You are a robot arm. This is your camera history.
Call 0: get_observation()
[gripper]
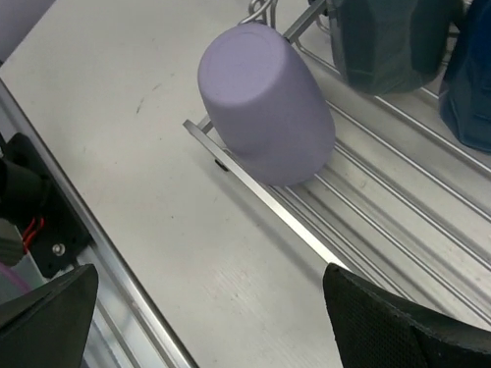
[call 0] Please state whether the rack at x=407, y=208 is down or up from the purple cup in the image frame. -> Down.
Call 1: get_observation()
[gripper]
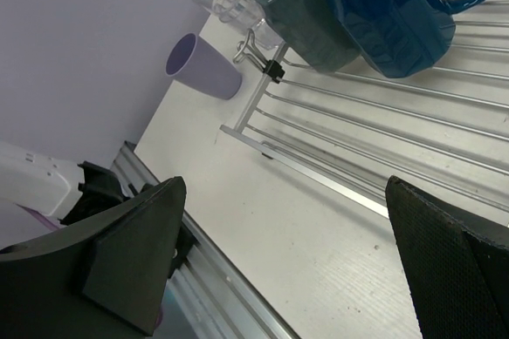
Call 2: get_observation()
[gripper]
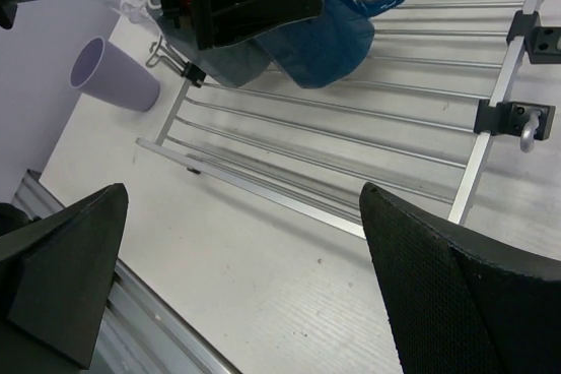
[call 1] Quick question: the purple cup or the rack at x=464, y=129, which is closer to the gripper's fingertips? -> The rack.
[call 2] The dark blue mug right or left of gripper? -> Right.
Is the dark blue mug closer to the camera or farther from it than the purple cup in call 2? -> Closer.
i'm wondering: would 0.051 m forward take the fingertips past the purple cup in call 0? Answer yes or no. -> No.
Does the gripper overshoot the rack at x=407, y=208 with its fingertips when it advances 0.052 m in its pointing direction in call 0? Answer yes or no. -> No.
